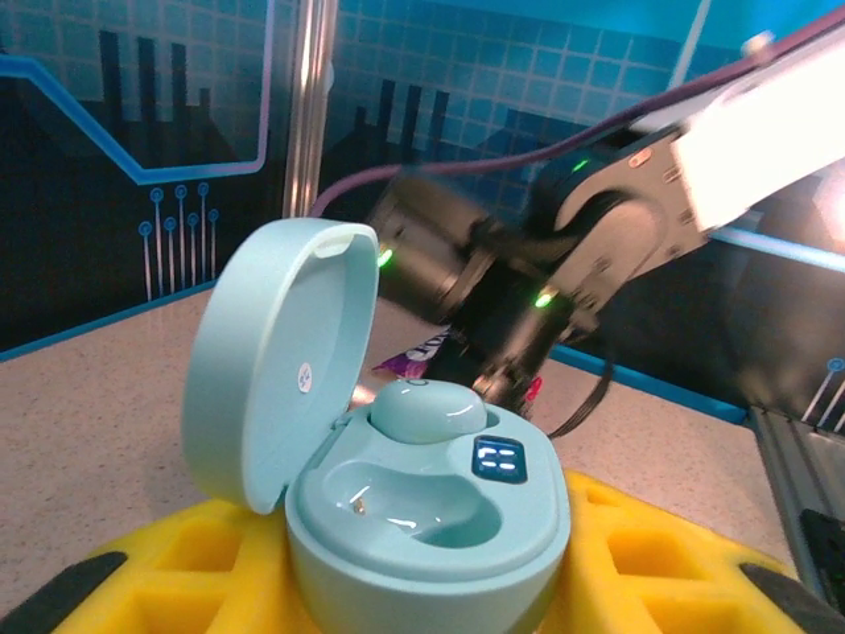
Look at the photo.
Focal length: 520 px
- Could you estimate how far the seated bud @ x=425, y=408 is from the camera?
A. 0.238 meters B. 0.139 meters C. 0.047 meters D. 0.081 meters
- D. 0.081 meters
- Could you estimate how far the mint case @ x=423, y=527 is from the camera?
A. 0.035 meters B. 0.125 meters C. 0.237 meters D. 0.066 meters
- D. 0.066 meters
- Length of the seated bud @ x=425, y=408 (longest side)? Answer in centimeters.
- 1.9 centimeters
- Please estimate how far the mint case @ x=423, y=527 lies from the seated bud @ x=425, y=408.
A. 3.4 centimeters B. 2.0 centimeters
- B. 2.0 centimeters
